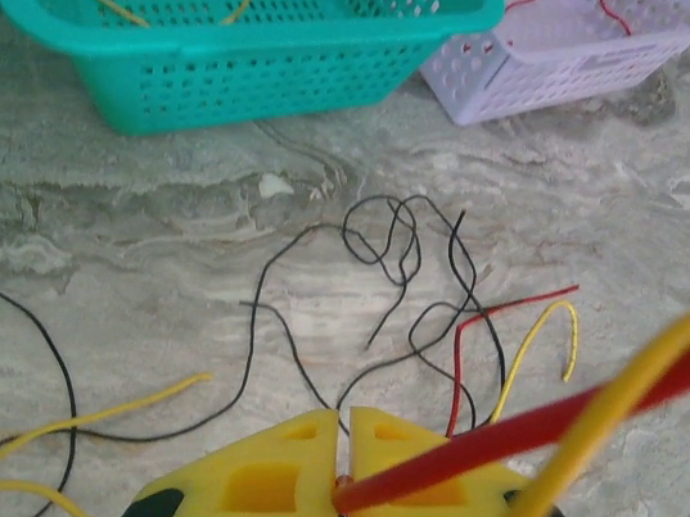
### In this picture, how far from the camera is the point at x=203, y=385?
Roughly 25.1 centimeters from the viewpoint.

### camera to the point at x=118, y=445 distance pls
Depth: 22.8 centimeters.

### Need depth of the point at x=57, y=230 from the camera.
The point at x=57, y=230 sits about 26.3 centimeters away.

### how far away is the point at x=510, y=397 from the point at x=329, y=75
21.9 centimeters or so.

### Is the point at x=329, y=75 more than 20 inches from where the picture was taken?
No

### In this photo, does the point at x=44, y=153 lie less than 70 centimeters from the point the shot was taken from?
Yes

